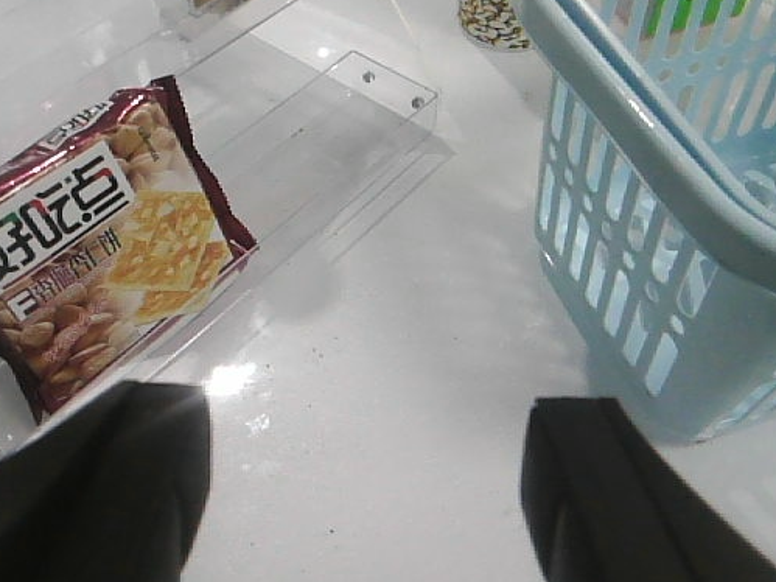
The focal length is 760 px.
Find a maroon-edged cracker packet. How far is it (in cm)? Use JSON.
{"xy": [103, 237], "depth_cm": 37.2}
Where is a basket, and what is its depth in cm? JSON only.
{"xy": [705, 198], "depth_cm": 25.5}
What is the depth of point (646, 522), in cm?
8.3
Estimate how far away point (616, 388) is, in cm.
41.7
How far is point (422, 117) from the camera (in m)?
0.553
